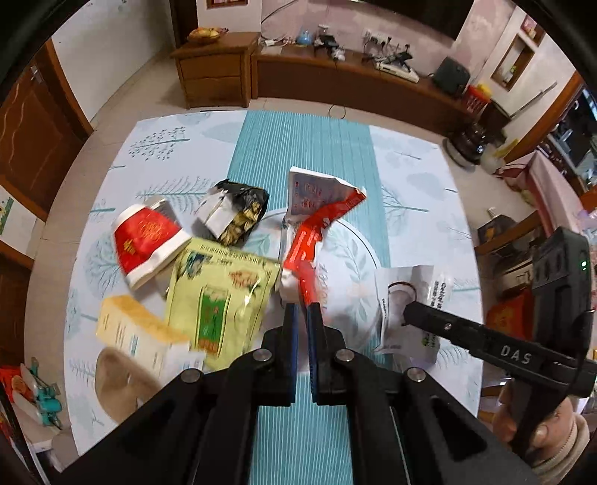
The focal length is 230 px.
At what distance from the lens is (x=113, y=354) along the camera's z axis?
0.159 m

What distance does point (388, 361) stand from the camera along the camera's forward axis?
0.238 m

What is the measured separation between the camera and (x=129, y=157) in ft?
0.993

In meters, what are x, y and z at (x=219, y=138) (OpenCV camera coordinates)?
(-0.128, -0.186, 0.328)

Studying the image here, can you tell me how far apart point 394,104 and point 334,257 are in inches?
62.63

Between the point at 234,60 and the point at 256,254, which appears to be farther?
the point at 234,60

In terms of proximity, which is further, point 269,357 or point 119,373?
point 119,373

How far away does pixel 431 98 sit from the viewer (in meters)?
1.144

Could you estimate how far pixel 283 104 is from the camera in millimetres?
1320

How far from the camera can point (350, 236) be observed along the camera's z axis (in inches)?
11.43

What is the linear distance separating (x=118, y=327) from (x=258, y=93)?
1617mm

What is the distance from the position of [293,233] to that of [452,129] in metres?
1.929

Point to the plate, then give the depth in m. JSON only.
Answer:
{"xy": [357, 238], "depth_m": 0.290}

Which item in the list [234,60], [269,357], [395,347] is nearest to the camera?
[269,357]

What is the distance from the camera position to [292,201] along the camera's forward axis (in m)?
0.246

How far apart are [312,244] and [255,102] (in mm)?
1480

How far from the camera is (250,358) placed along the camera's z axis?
0.078m

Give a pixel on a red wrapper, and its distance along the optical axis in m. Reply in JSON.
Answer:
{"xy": [309, 238], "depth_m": 0.259}

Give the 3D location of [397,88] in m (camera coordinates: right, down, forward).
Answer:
(0.672, -1.100, 1.145)
